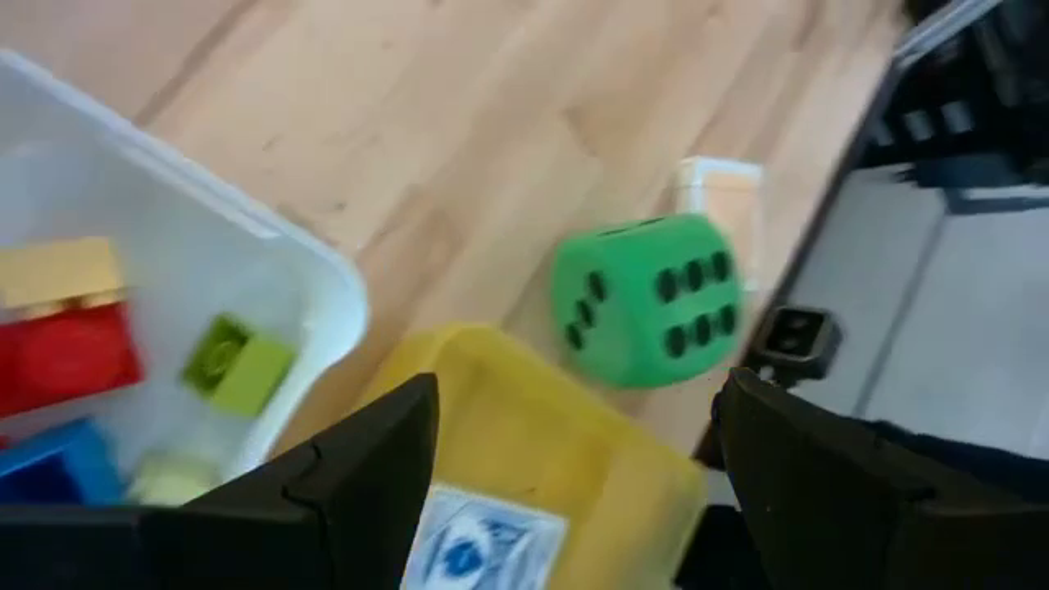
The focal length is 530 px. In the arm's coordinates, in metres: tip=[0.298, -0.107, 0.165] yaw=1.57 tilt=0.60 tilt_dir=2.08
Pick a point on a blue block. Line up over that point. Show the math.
Blue block: at (56, 467)
Going straight down, the gripper lands at: (366, 317)
Error right in the image ≈ -0.113 m
Error up in the image ≈ -0.039 m
Image right, in the arm's axes = (cos(yaw), sin(yaw)) = (cos(1.57), sin(1.57)) = (0.001, 1.000)
Image up, in the arm's axes = (-sin(yaw), cos(yaw)) = (-1.000, 0.001)
Move = error right * image right + error up * image up = -0.113 * (0.001, 1.000) + (-0.039) * (-1.000, 0.001) = (0.039, -0.113) m
New position = tip + move = (0.298, -0.107) + (0.039, -0.113) = (0.337, -0.220) m
Distance to move = sqrt(0.039^2 + (-0.113)^2) = 0.120 m
Lined up before the move (within 0.02 m)? 0.120 >= 0.02, so no
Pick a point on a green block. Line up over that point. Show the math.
Green block: at (646, 294)
Going straight down, the gripper lands at: (366, 317)
Error right in the image ≈ 0.112 m
Error up in the image ≈ 0.011 m
Image right, in the arm's axes = (cos(yaw), sin(yaw)) = (cos(1.57), sin(1.57)) = (0.001, 1.000)
Image up, in the arm's axes = (-sin(yaw), cos(yaw)) = (-1.000, 0.001)
Move = error right * image right + error up * image up = 0.112 * (0.001, 1.000) + 0.011 * (-1.000, 0.001) = (-0.011, 0.112) m
New position = tip + move = (0.298, -0.107) + (-0.011, 0.112) = (0.287, 0.005) m
Distance to move = sqrt((-0.011)^2 + 0.112^2) = 0.113 m
Lined up before the move (within 0.02 m)? 0.113 >= 0.02, so no
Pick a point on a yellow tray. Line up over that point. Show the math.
Yellow tray: at (541, 449)
Going straight down, the gripper lands at: (366, 317)
Error right in the image ≈ 0.099 m
Error up in the image ≈ -0.085 m
Image right, in the arm's axes = (cos(yaw), sin(yaw)) = (cos(1.57), sin(1.57)) = (0.001, 1.000)
Image up, in the arm's axes = (-sin(yaw), cos(yaw)) = (-1.000, 0.001)
Move = error right * image right + error up * image up = 0.099 * (0.001, 1.000) + (-0.085) * (-1.000, 0.001) = (0.085, 0.099) m
New position = tip + move = (0.298, -0.107) + (0.085, 0.099) = (0.383, -0.008) m
Distance to move = sqrt(0.085^2 + 0.099^2) = 0.130 m
Lined up before the move (within 0.02 m)? 0.130 >= 0.02, so no
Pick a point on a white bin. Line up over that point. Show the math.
White bin: at (217, 259)
Going straight down, the gripper lands at: (366, 317)
Error right in the image ≈ -0.064 m
Error up in the image ≈ 0.029 m
Image right, in the arm's axes = (cos(yaw), sin(yaw)) = (cos(1.57), sin(1.57)) = (0.001, 1.000)
Image up, in the arm's axes = (-sin(yaw), cos(yaw)) = (-1.000, 0.001)
Move = error right * image right + error up * image up = -0.064 * (0.001, 1.000) + 0.029 * (-1.000, 0.001) = (-0.029, -0.064) m
New position = tip + move = (0.298, -0.107) + (-0.029, -0.064) = (0.269, -0.171) m
Distance to move = sqrt((-0.029)^2 + (-0.064)^2) = 0.070 m
Lined up before the move (within 0.02 m)? 0.070 >= 0.02, so no
